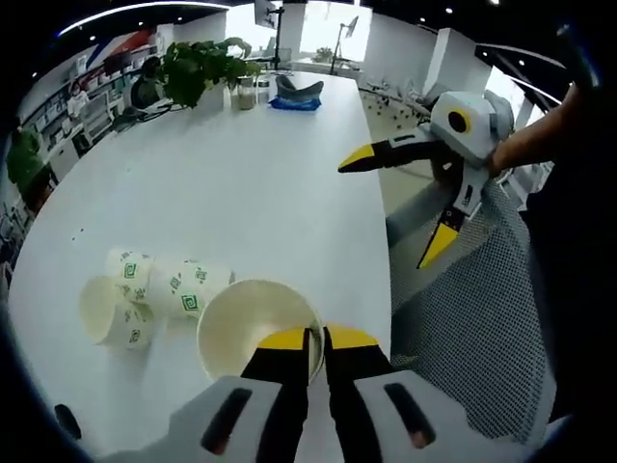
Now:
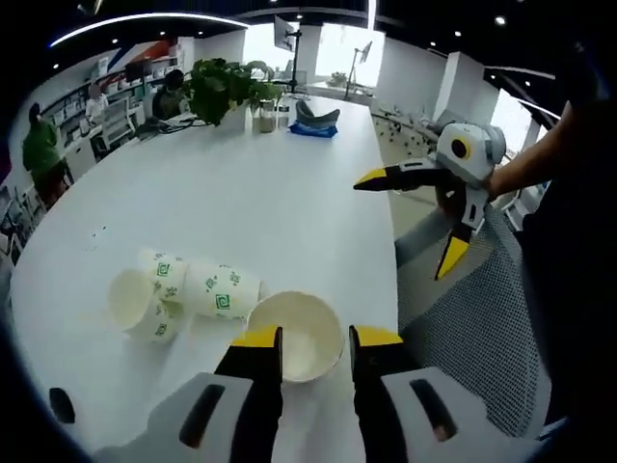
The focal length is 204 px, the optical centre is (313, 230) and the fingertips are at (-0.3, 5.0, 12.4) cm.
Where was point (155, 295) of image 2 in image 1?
[125, 299]
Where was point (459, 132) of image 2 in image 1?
[457, 103]
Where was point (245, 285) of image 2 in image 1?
[212, 281]
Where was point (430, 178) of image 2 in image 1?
[424, 152]
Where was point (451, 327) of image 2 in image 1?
[447, 312]
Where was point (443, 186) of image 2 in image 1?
[440, 159]
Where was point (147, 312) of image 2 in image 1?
[115, 320]
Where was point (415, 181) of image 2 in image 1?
[408, 157]
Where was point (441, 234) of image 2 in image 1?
[435, 212]
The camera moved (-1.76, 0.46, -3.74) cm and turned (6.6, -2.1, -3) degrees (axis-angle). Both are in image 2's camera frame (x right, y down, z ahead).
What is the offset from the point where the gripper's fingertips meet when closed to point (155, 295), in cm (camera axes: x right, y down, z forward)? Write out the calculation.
In image 1: (125, 299)
Lens distortion: too large to triangulate
Depth ≈ 15.9 cm
Right of the camera ≈ -16.5 cm
Down from the camera ≈ 6.8 cm
From the fingertips = (right, down, depth) − fingertips = (-16.5, 6.8, 15.9) − (-0.3, 5.0, 12.4) = (-16.2, 1.8, 3.5) cm
Between the fingers? no
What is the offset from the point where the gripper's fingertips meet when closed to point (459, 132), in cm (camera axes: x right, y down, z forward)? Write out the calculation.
In image 1: (457, 103)
Lens distortion: too large to triangulate
Depth ≈ 16.2 cm
Right of the camera ≈ 16.1 cm
Down from the camera ≈ -10.8 cm
From the fingertips = (right, down, depth) − fingertips = (16.1, -10.8, 16.2) − (-0.3, 5.0, 12.4) = (16.4, -15.8, 3.8) cm
Between the fingers? no
